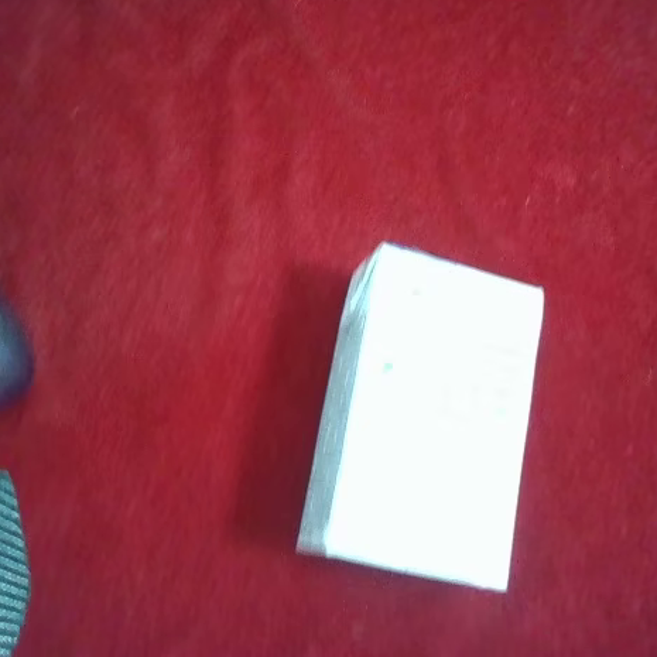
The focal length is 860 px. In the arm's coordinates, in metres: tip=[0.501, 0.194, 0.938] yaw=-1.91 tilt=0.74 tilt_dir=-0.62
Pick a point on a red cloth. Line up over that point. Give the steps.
Red cloth: pixel (170, 161)
Spot straight below the gripper: (229, 558)
Gap right in the picture ≈ -0.026 m
Gap up in the picture ≈ 0.147 m
Picture right, in the arm's axes = (cos(yaw), sin(yaw)) = (cos(-1.91), sin(-1.91)) = (-0.333, -0.943)
Picture up, in the arm's axes = (-sin(yaw), cos(yaw)) = (0.943, -0.333)
Move = gap right · picture right + gap up · picture up = -0.026 · (-0.333, -0.943) + 0.147 · (0.943, -0.333) = (0.147, -0.024) m
Goal = tip + move = (0.501, 0.194) + (0.147, -0.024) = (0.648, 0.170) m
Length of the move = √(0.147² + (-0.024)²) = 0.149 m
Lined up to begin with (within 0.02 m)? 0.149 ≥ 0.02, so no
